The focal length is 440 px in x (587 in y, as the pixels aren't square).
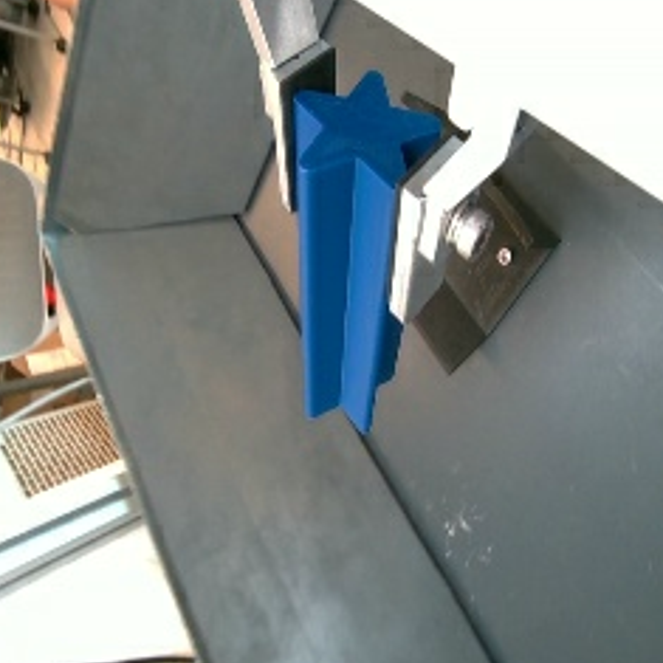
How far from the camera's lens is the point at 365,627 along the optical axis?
0.39m

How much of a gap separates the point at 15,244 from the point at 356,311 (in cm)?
160.8

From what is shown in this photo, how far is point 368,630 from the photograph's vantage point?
0.39 m

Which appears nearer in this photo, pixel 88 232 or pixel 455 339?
pixel 455 339

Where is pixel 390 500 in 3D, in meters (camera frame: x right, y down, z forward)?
(0.057, 0.121, 0.421)

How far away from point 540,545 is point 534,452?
57 millimetres

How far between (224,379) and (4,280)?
4.258 feet

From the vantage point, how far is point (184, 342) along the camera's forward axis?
0.49m

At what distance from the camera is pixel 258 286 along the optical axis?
504 mm

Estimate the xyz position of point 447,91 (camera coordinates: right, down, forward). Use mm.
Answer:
(96, -150, 361)

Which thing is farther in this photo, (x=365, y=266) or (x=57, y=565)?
(x=57, y=565)

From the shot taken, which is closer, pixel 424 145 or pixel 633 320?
pixel 424 145

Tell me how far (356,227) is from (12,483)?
1303mm

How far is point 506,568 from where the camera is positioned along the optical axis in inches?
14.51

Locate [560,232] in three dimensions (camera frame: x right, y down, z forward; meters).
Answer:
(0.168, -0.055, 0.320)

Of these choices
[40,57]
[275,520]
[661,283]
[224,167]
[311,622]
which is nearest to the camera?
[661,283]

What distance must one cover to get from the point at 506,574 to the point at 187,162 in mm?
451

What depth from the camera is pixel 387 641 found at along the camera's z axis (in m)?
0.39

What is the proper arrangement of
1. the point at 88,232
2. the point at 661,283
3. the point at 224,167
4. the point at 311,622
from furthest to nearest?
1. the point at 88,232
2. the point at 224,167
3. the point at 311,622
4. the point at 661,283

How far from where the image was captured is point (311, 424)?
450 mm

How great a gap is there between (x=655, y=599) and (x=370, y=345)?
0.30m

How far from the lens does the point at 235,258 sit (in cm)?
51.9

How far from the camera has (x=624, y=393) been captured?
30.3 centimetres
